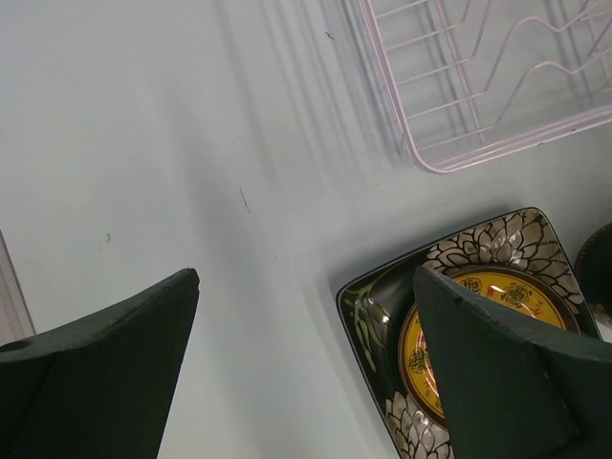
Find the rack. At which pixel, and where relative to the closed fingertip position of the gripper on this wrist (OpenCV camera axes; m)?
(459, 106), offset (0.137, -0.131, 0.186)

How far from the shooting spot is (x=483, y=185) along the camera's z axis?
336mm

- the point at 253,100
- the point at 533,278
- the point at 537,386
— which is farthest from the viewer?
the point at 253,100

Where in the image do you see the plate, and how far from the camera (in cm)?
[418, 359], 32.7 cm

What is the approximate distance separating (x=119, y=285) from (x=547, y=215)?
0.405 m

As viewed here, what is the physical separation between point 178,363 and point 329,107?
0.906ft

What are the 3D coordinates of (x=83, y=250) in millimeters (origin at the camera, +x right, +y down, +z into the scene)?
(-221, 17, 362)

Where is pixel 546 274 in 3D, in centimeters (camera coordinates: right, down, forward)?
(20.2, 3.6, 31.6)

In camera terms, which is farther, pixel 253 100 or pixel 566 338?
pixel 253 100

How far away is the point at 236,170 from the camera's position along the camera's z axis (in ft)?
1.151

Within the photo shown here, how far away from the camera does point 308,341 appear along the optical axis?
0.351 m

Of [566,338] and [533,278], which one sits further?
[533,278]

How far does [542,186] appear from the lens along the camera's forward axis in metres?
0.332

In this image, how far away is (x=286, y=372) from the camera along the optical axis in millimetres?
353

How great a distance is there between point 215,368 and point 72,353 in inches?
12.13

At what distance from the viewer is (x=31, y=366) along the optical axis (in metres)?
0.062

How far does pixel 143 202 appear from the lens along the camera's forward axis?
357mm

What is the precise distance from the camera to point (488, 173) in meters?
0.336

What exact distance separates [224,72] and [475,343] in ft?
1.095
